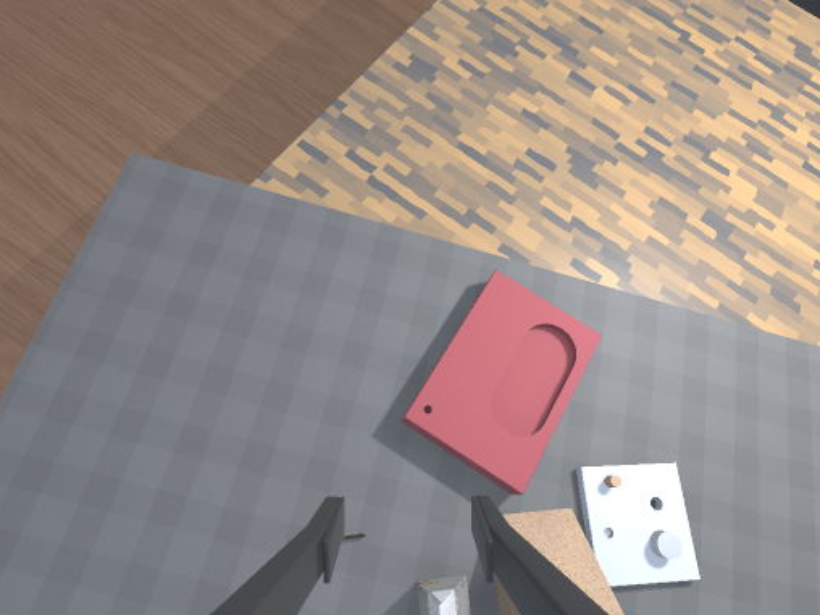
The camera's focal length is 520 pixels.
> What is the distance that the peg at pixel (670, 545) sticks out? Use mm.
10
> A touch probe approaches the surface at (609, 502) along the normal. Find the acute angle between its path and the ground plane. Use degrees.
90
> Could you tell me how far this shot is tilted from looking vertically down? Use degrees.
21
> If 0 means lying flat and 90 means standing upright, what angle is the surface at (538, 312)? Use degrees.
0
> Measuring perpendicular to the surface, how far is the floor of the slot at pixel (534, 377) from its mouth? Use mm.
8
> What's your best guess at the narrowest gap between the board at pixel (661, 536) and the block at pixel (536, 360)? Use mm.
32
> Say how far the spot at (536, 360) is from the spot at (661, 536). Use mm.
142
